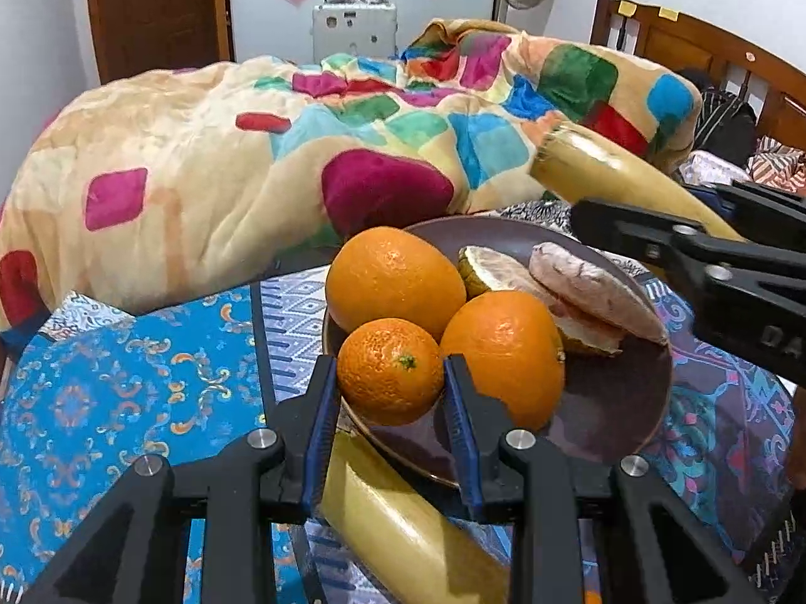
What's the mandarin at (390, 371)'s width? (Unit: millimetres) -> 30 mm.
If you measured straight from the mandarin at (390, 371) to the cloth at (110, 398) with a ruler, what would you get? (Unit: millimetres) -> 182 mm.
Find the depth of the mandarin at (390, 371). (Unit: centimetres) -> 10.2 cm.
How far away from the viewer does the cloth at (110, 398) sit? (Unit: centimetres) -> 16.9 cm.
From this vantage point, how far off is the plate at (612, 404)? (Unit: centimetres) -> 16.5 cm.
